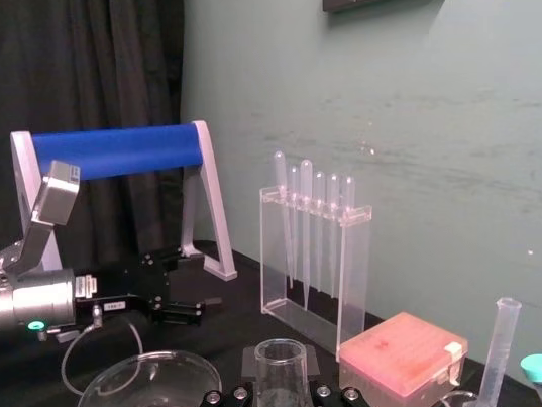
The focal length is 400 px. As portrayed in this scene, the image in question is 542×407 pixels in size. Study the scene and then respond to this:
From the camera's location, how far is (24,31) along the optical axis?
1.02 metres

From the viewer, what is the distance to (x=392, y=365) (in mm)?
392

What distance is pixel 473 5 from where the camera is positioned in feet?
2.18

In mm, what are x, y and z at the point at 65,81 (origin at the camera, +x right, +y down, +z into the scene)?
(-545, -323, 1036)

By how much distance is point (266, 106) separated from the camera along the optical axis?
1108mm

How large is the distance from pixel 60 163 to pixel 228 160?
3.196ft

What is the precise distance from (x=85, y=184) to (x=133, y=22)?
434mm

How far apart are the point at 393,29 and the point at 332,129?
24.5 centimetres

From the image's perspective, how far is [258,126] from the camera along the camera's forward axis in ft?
3.78

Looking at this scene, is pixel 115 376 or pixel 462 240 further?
pixel 462 240

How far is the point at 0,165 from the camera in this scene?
3.424ft

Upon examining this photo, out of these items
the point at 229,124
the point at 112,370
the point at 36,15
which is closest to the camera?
the point at 112,370

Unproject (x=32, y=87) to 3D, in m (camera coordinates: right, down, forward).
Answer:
(-0.637, -0.311, 1.042)

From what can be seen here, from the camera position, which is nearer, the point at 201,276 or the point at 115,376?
the point at 115,376

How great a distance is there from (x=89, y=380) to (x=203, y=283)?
27.6cm

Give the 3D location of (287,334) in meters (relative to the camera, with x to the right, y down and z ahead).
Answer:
(0.022, 0.180, 0.538)

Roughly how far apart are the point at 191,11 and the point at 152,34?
1.473ft

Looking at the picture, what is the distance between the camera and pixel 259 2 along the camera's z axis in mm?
1055

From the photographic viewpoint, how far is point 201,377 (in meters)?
0.29

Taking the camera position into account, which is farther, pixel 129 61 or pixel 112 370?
pixel 129 61

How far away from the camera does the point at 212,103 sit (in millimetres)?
1315

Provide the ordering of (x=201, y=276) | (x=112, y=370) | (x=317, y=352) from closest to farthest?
(x=112, y=370), (x=317, y=352), (x=201, y=276)

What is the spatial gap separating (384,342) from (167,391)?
24.0cm
